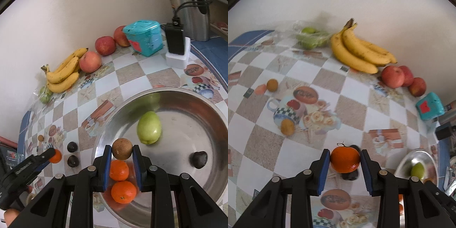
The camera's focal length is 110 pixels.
measured depth of the brown fruit at (122,148) (millimeters): 108
the point at (147,96) depth estimate (millimeters): 172
more distant of the point at (154,108) / the point at (68,126): point at (68,126)
the point at (63,74) distance from viewpoint (millimeters): 323
depth of the point at (55,62) (millimeters): 396
depth reading for the point at (120,140) (millimeters): 114
depth to the point at (186,129) (millimeters): 145
